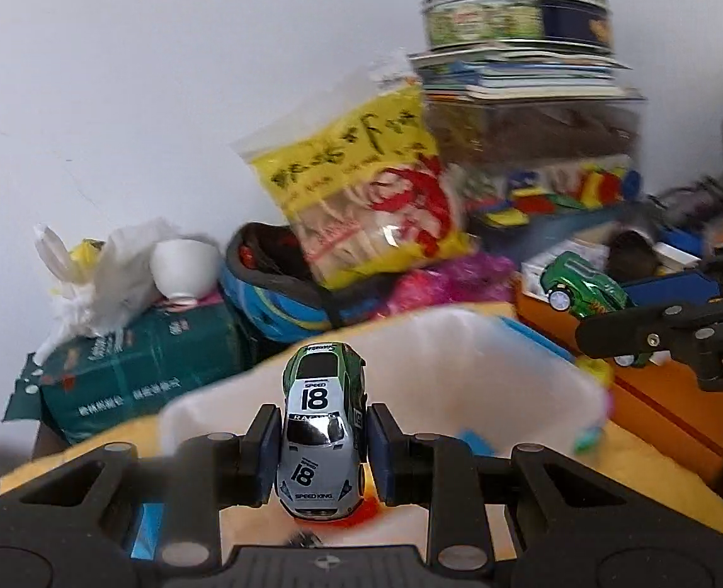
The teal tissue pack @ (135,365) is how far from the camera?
Approximately 0.493 meters.
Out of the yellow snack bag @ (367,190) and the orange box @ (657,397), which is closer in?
The orange box is the nearer one.
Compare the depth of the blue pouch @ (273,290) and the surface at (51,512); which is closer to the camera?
Should be the surface at (51,512).
